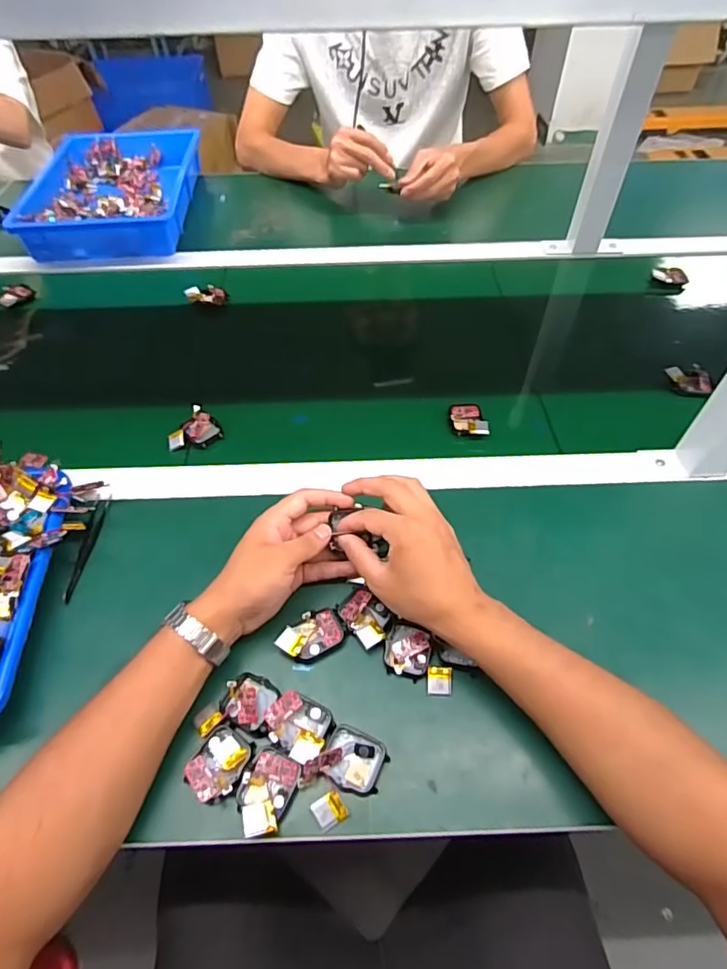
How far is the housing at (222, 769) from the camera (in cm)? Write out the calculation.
Opposite edges: (245, 739), (198, 799)
Physical size ≈ 5.7 cm
Apparent size = sqrt((245 - 198)^2 + (799 - 739)^2) = 76 px
Focal length ≈ 530 px
Distance from the camera = focal length * physical size / apparent size = 530 * 5.7 / 76 = 39.8 cm
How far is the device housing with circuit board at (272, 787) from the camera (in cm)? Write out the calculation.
Opposite edges: (285, 754), (245, 839)
Physical size ≈ 6.8 cm
Apparent size = sqrt((285 - 245)^2 + (839 - 754)^2) = 94 px
Distance from the camera = focal length * physical size / apparent size = 530 * 6.8 / 94 = 38.3 cm
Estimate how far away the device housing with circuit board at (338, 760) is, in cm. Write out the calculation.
Opposite edges: (307, 762), (373, 790)
Physical size ≈ 5.4 cm
Apparent size = sqrt((373 - 307)^2 + (790 - 762)^2) = 72 px
Distance from the camera = focal length * physical size / apparent size = 530 * 5.4 / 72 = 39.8 cm
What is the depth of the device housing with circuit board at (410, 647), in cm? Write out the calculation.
Opposite edges: (407, 624), (408, 676)
Physical size ≈ 4.4 cm
Apparent size = sqrt((408 - 407)^2 + (676 - 624)^2) = 52 px
Distance from the camera = focal length * physical size / apparent size = 530 * 4.4 / 52 = 44.8 cm
